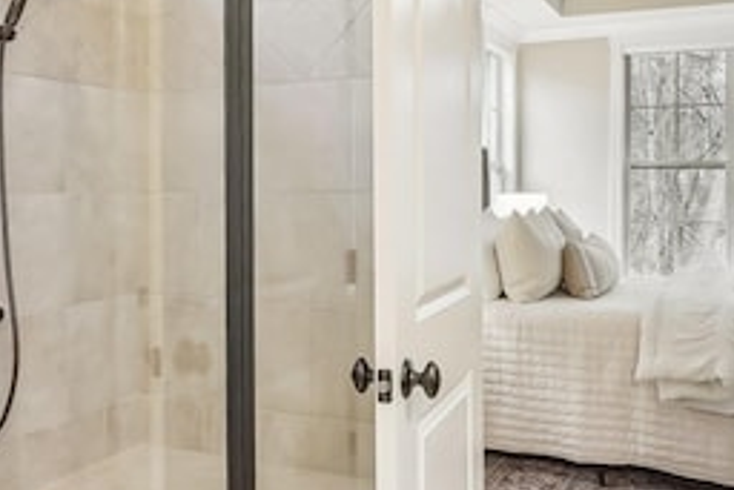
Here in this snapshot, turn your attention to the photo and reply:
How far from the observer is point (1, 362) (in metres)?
1.69

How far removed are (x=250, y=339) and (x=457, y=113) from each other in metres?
0.68

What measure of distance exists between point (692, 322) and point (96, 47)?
108 inches

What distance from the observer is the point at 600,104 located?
20.6 feet

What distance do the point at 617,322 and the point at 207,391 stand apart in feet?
8.10

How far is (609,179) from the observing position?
246 inches

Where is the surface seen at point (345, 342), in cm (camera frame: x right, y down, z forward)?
(-6, 24, 210)

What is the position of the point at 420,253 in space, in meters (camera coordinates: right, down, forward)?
(0.10, 0.01, 1.63)

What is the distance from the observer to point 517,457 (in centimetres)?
401

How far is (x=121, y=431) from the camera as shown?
1.93 meters

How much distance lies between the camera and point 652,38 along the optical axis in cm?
608

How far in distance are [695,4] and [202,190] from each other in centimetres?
509

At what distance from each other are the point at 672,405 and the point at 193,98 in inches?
105

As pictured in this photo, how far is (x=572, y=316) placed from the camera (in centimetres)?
386

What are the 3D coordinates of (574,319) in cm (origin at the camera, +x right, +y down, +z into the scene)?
(93, 32, 385)

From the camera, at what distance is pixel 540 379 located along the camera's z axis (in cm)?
386

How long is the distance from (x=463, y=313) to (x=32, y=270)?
96 centimetres

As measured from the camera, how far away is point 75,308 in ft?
6.10
